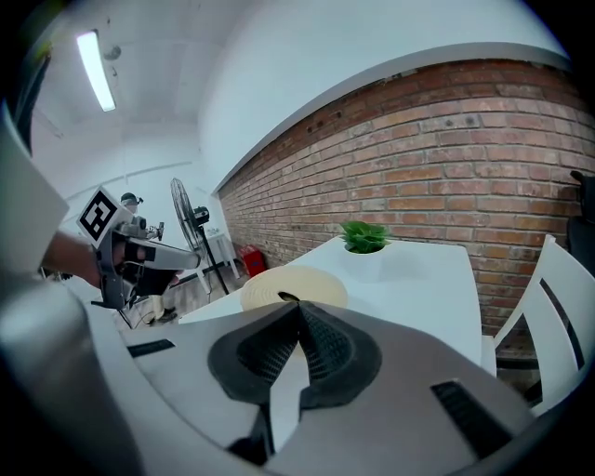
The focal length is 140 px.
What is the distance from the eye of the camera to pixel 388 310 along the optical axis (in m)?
0.250

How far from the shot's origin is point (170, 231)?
2191mm

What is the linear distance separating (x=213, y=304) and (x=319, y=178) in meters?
0.776

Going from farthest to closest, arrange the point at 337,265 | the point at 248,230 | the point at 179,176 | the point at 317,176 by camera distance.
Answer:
the point at 179,176, the point at 248,230, the point at 317,176, the point at 337,265

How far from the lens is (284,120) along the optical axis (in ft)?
2.089

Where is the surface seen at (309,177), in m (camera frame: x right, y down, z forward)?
(0.069, -0.355, 0.819)

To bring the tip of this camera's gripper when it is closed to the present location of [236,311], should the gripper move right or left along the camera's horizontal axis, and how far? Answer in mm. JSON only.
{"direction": "left", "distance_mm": 163}

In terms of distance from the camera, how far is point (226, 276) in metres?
2.326

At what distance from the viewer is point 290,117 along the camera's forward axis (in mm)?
615

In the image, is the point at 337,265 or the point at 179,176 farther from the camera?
the point at 179,176

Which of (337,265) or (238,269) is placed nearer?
(337,265)

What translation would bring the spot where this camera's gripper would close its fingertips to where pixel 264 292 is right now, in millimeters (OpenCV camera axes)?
(-62, 65, 168)

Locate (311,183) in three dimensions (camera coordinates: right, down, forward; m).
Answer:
(0.085, -0.313, 0.819)

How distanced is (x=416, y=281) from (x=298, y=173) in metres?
0.834

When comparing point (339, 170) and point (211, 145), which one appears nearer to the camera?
point (339, 170)

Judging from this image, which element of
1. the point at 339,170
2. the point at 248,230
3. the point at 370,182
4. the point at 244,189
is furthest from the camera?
the point at 248,230

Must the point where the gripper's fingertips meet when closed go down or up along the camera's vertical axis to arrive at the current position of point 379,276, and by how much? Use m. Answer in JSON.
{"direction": "down", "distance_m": 0.063}

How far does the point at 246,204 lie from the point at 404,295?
65.32 inches

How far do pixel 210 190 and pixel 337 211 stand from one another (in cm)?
250.8

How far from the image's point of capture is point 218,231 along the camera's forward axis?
82.98 inches

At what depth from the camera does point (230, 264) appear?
270.8 centimetres

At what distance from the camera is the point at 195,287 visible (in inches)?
82.99

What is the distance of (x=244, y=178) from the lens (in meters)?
1.469

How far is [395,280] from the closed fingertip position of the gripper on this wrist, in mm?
356

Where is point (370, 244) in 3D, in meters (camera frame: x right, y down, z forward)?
(0.178, 0.023, 0.322)

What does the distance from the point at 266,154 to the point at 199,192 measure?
7.248 feet

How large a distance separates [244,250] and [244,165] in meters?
0.973
